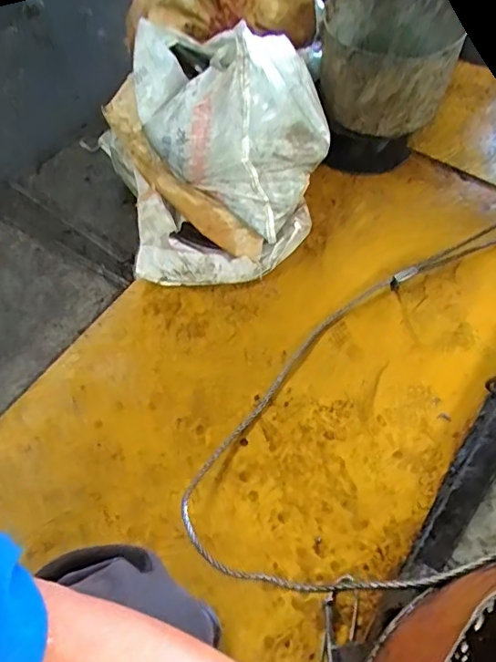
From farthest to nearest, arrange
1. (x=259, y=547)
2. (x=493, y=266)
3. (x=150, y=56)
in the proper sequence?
(x=493, y=266) > (x=150, y=56) > (x=259, y=547)

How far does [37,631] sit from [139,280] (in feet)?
2.74

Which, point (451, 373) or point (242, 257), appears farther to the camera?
point (242, 257)

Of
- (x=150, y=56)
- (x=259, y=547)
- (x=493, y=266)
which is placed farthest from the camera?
(x=493, y=266)

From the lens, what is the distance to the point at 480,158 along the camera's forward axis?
3.824 feet

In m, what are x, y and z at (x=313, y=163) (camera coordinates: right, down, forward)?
(0.132, -0.339, 1.037)

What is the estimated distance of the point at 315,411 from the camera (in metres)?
0.91

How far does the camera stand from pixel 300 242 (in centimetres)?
106.1

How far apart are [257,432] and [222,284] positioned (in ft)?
1.01

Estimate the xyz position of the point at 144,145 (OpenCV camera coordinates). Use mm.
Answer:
(-199, -356, 983)

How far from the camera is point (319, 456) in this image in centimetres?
86.9

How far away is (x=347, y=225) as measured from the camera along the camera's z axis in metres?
1.09

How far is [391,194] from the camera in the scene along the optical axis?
1.11m

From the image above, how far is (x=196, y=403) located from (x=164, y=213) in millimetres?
392

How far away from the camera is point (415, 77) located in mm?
940

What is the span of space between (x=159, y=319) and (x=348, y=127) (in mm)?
556

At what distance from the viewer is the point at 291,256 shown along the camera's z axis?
3.456 feet

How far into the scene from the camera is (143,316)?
995mm

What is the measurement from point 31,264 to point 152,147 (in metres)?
0.35

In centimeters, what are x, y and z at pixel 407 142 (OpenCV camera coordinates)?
(36.5, -43.1, 117.4)

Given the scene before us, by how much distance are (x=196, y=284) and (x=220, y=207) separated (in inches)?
6.27

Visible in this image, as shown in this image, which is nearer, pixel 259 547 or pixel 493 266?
pixel 259 547
